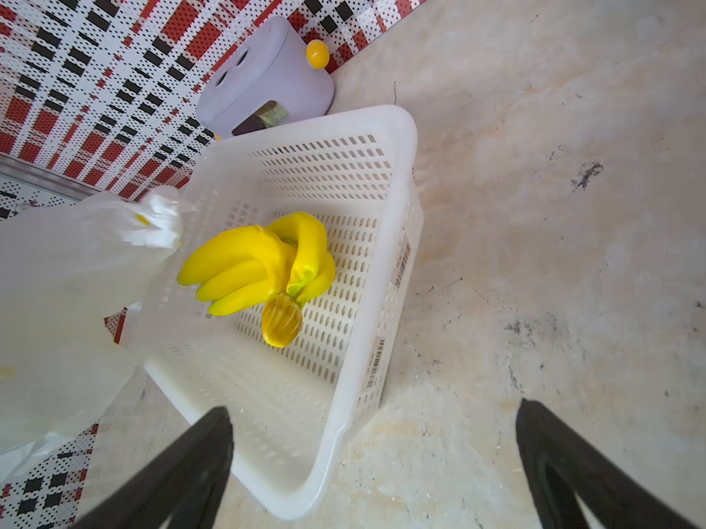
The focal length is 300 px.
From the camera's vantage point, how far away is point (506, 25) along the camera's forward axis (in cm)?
29.6

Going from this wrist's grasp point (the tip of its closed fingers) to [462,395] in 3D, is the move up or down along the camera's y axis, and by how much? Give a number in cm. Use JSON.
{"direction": "down", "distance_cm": 4.8}

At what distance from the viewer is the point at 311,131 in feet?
0.91

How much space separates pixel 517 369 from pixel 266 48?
43.2 cm

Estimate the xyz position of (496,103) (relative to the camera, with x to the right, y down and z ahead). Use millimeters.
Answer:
(141, -148, 280)

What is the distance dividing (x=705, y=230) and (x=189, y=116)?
2.445ft

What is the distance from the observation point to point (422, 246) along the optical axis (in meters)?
0.29

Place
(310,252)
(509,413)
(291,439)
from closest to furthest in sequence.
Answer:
(509,413), (291,439), (310,252)

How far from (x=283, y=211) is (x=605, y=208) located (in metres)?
0.39

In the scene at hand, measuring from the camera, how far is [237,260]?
13.30 inches

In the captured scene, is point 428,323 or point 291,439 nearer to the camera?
point 291,439

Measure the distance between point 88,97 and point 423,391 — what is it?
725 mm

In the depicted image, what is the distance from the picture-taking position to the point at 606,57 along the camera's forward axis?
0.23 meters

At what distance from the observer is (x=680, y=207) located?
0.588 ft

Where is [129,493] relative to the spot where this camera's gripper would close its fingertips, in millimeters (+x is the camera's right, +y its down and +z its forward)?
(-54, -4, -29)

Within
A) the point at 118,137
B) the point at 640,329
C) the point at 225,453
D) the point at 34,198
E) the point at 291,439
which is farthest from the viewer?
the point at 34,198

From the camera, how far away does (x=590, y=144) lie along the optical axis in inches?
8.68

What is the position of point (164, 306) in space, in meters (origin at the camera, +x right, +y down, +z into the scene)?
(-0.246, 0.051, 0.409)

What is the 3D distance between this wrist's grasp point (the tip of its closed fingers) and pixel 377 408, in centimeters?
19.6

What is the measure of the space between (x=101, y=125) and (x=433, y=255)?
71.1 cm

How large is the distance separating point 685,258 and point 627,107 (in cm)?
11.6

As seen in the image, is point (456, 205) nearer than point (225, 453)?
No

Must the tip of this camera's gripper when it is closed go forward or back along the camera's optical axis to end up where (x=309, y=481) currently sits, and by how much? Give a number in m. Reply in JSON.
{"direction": "forward", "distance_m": 0.081}

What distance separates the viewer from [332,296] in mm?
348

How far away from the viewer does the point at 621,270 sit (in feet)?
0.63

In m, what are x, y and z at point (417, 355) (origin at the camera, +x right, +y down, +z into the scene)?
(0.059, 0.076, 0.264)

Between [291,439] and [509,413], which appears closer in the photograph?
[509,413]
